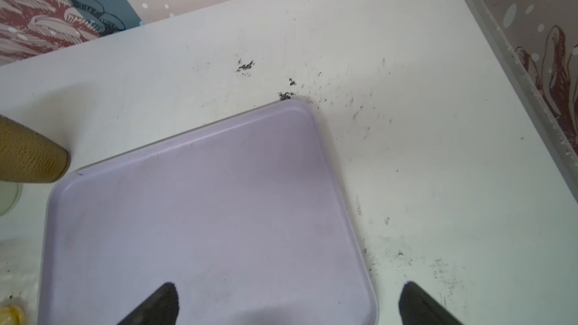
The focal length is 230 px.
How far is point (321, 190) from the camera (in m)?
0.27
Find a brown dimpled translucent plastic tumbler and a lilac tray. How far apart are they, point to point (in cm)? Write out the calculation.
Brown dimpled translucent plastic tumbler: at (25, 159), depth ≈ 28.2 cm
Lilac tray: at (215, 211), depth ≈ 28.3 cm
Difference across the image ≈ 24.5 cm
Depth difference = 28.3 − 28.2 = 0.1 cm
Distance = √(difference across the image² + depth difference²) = √(24.5² + 0.1²) = 24.5 cm
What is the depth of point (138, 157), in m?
0.32
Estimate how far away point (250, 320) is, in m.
0.24
